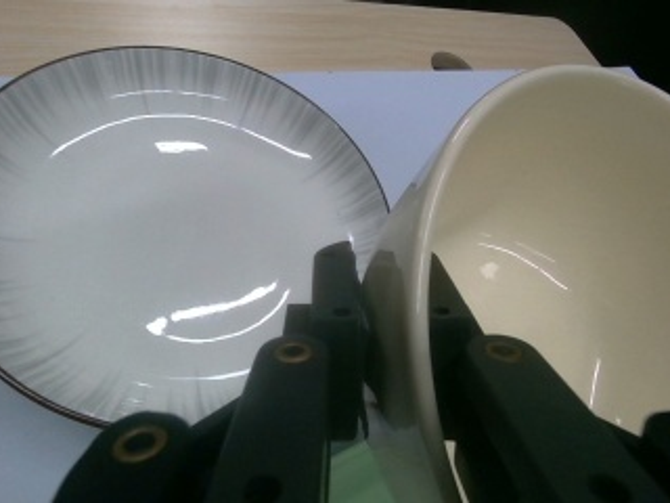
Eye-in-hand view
**Question:** Compared to pixel [400, 436], how much farther from the lens is the bowl near [608, 260], in inches? No need to be exact. Just the number.
**Answer:** 2

**Question:** Tell me the distance from the viewpoint to the plate near [145, 252]. Answer in inches. No need to be exact. Just the number.
**Answer:** 8

**Question:** hey which is further back, pixel [585, 156] or pixel [231, 281]
**Answer:** pixel [231, 281]

**Question:** Can you see whether pixel [451, 405] or pixel [57, 76] is farther from the camera?
**Answer:** pixel [57, 76]

